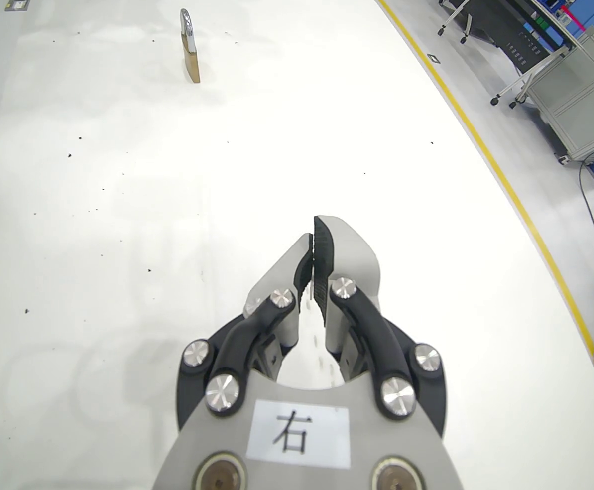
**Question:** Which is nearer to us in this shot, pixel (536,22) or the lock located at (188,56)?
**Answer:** The lock located at (188,56)

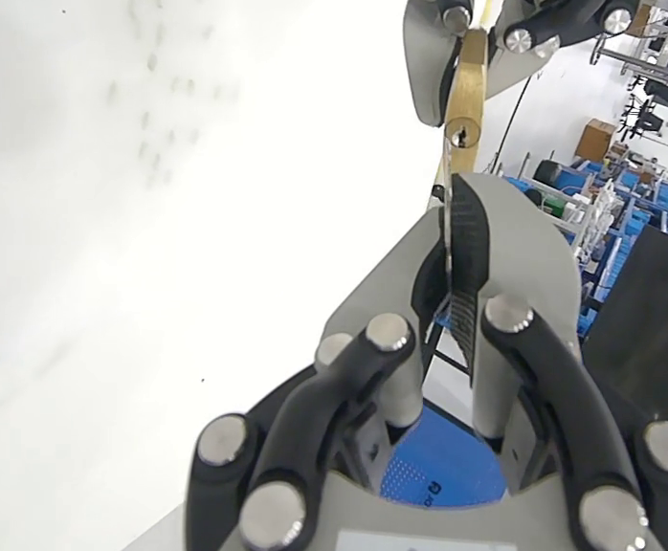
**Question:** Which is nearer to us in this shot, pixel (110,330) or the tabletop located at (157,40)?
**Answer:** The tabletop located at (157,40)

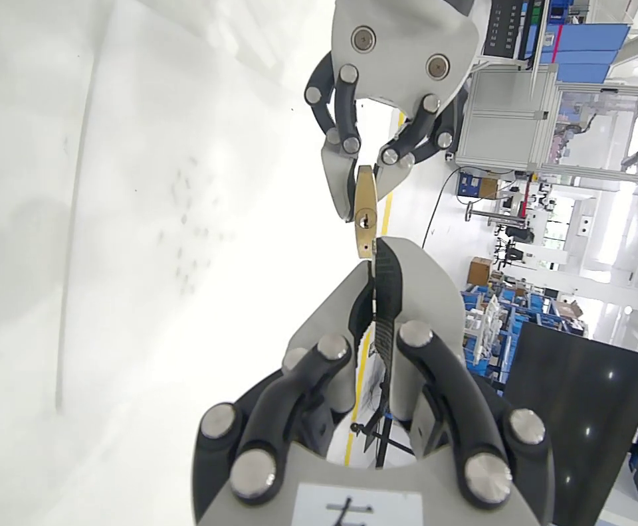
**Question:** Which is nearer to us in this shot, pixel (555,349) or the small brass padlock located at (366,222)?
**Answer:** The small brass padlock located at (366,222)

